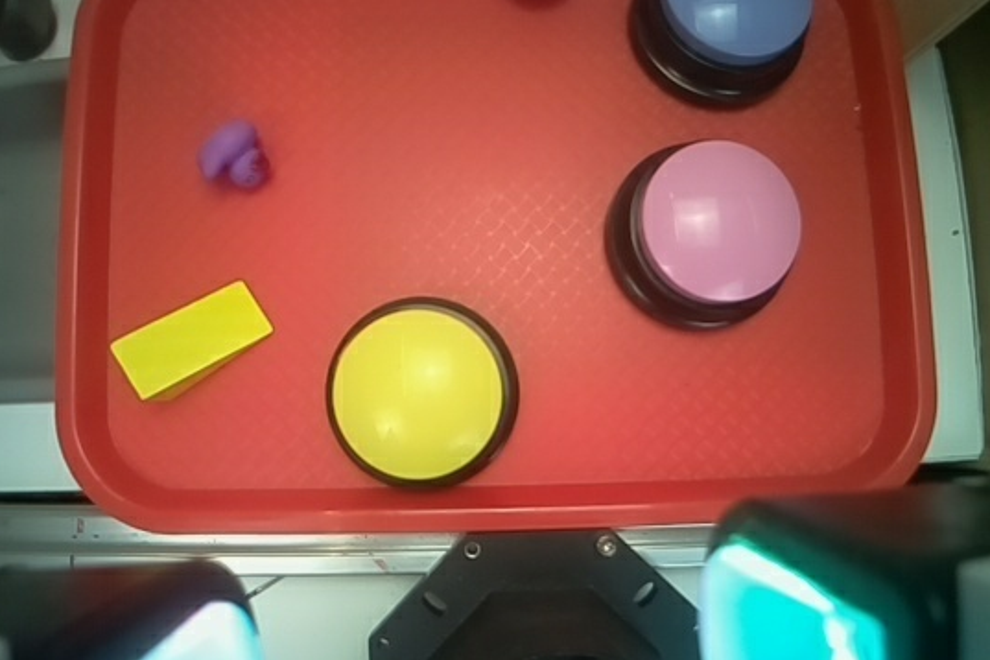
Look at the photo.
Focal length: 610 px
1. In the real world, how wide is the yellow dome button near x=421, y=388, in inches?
It measures about 3 in.
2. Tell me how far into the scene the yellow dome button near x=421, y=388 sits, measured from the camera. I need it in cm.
Estimated at 25 cm.
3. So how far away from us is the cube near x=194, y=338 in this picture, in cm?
Roughly 27 cm from the viewpoint.
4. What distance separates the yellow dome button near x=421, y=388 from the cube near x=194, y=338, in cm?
Somewhere around 11 cm.
